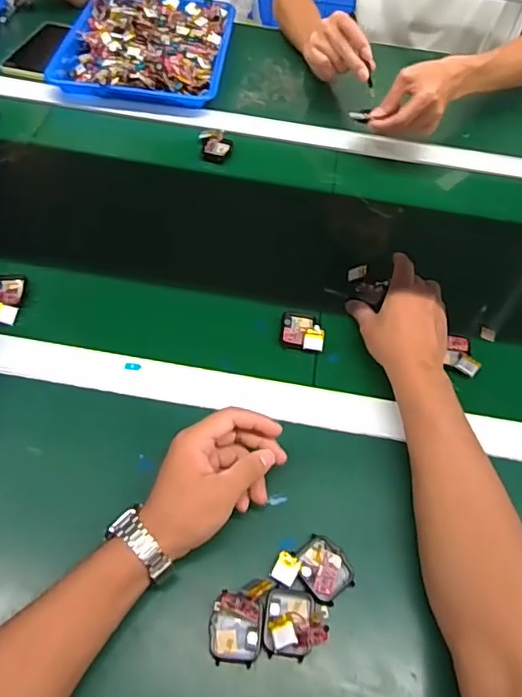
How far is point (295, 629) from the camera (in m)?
0.395
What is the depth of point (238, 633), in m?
0.395
